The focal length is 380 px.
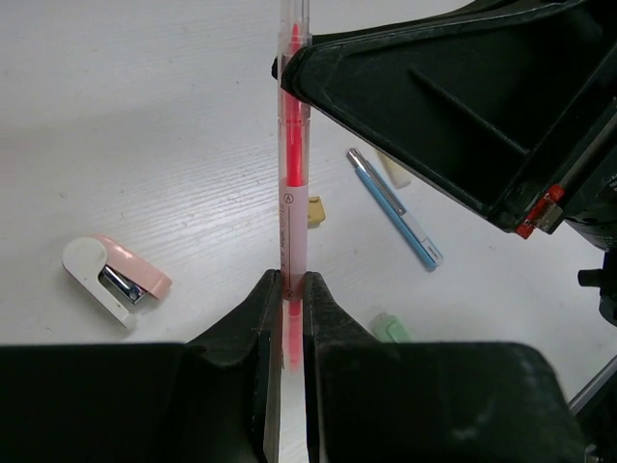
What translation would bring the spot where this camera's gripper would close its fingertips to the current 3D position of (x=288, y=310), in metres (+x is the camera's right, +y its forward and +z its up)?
(-0.002, -0.011, -0.011)

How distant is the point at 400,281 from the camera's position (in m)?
0.356

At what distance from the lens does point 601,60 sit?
0.373 ft

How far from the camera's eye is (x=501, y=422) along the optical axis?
0.030 meters

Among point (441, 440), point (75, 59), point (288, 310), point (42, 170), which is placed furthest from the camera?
point (75, 59)

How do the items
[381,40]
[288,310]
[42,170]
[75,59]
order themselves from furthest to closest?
[75,59] → [42,170] → [288,310] → [381,40]

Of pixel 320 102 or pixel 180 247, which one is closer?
pixel 320 102

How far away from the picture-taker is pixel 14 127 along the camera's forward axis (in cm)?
26.8

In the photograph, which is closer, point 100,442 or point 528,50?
point 100,442

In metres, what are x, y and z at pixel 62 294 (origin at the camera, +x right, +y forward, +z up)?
(-0.169, 0.253, -0.039)

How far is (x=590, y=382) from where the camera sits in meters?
0.416

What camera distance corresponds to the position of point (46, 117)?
277 mm

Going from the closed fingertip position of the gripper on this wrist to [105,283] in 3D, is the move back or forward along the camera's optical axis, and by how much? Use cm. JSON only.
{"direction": "forward", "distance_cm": 9.9}

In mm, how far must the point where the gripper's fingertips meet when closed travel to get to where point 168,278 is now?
148

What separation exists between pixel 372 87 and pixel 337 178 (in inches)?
9.83

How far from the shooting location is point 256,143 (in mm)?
337

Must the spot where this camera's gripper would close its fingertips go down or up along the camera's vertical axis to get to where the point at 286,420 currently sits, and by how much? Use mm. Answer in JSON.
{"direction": "down", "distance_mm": 123}

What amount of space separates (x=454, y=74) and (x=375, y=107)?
0.027m

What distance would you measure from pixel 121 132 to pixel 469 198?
0.894ft

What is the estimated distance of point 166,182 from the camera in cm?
29.8

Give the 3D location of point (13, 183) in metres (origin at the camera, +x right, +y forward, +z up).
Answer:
(-0.207, 0.258, 0.037)

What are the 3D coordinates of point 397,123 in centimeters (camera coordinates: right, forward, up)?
(2.7, 11.6, 3.5)

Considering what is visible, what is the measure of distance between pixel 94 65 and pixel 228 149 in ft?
0.405

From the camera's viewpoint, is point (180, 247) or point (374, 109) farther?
point (180, 247)

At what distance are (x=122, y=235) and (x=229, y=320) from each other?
0.219 m

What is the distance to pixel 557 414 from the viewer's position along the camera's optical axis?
3.3 centimetres

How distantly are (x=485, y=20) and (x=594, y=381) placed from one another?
1.520 ft
